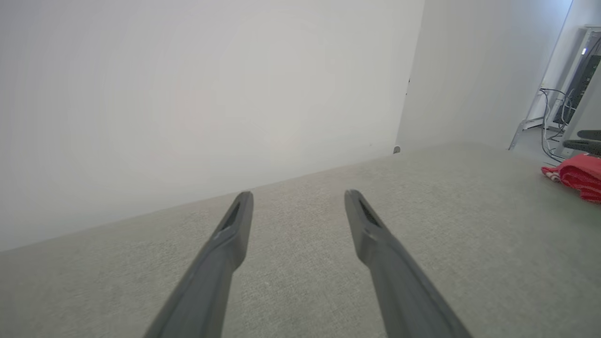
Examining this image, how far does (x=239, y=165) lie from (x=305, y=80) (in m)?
0.25

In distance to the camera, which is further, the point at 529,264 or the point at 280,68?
the point at 280,68

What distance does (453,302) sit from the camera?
0.627 ft

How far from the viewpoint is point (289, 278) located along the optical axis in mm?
217

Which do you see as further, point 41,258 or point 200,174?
point 200,174

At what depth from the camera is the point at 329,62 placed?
0.55 metres

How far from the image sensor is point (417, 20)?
2.052 feet

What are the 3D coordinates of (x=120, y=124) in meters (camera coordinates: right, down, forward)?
(-0.310, -0.066, 0.402)

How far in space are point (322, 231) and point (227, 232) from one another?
0.21m

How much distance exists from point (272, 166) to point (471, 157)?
429mm

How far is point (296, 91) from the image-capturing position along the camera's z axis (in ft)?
1.76

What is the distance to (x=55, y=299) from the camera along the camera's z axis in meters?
0.21

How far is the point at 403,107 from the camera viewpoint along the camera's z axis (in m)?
0.73

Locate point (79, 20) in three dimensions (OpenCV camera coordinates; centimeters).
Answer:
(-31.6, -20.6, 31.9)

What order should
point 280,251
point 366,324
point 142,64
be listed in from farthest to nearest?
1. point 142,64
2. point 280,251
3. point 366,324

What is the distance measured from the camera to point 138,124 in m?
0.41

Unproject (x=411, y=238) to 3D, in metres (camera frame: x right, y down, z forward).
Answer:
(0.129, 0.087, 0.255)

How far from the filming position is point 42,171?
37.0 centimetres

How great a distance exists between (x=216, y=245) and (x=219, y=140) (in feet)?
1.48

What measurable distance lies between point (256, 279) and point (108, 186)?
0.38 metres

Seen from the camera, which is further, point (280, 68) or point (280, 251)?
point (280, 68)

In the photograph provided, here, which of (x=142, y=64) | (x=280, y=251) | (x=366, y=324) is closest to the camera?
(x=366, y=324)

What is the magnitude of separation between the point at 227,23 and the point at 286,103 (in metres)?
0.20
